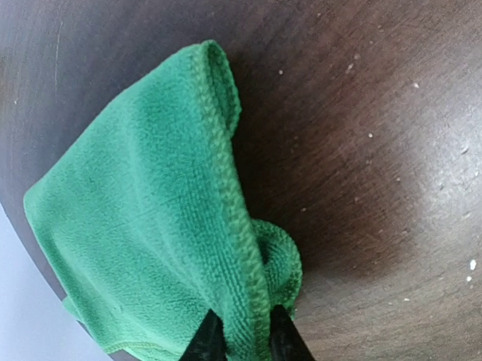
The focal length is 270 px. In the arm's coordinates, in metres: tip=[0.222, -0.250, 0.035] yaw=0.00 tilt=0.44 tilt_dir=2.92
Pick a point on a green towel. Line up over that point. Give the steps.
Green towel: pixel (150, 239)
Where the gripper would land: (273, 274)
Offset right in the picture ≈ -0.044 m
Offset up in the picture ≈ 0.023 m
Picture right, in the arm's axes = (cos(yaw), sin(yaw)) = (cos(0.00), sin(0.00)) = (1.000, 0.000)
Picture up, in the arm's axes = (-sin(yaw), cos(yaw)) = (0.000, 1.000)
Move = offset right · picture right + offset up · picture up = -0.044 · (1.000, 0.000) + 0.023 · (0.000, 1.000) = (-0.044, 0.023) m
Goal = tip + move = (0.222, -0.250) + (-0.044, 0.023) = (0.178, -0.227) m
Length of the move = √((-0.044)² + 0.023²) = 0.050 m
Lined up already (within 0.02 m)? 0.050 ≥ 0.02, so no
